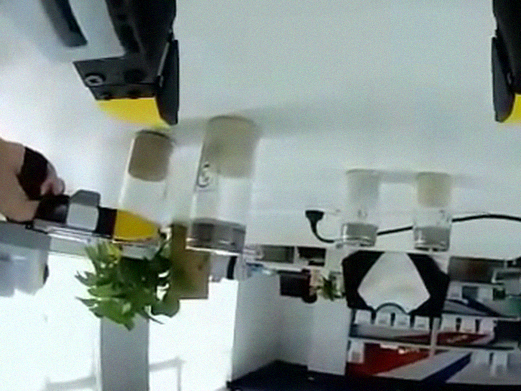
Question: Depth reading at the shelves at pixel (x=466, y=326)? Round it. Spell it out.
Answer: Three hundred seventy-five centimetres

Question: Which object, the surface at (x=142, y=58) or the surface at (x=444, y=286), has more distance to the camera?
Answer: The surface at (x=444, y=286)

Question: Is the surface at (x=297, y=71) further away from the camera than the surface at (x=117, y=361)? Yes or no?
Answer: No

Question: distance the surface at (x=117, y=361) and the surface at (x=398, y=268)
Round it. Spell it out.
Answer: Two hundred fifty-nine centimetres

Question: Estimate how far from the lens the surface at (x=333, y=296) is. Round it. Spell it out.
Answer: Three hundred seventeen centimetres

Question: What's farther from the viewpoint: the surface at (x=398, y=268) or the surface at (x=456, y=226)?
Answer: The surface at (x=398, y=268)

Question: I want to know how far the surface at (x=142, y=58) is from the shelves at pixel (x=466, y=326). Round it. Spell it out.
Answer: Five hundred twenty-seven centimetres

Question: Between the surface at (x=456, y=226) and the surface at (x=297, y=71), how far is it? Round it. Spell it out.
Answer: Fifty-one centimetres

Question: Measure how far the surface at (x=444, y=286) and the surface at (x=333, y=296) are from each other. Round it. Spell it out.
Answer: Two hundred twenty-two centimetres

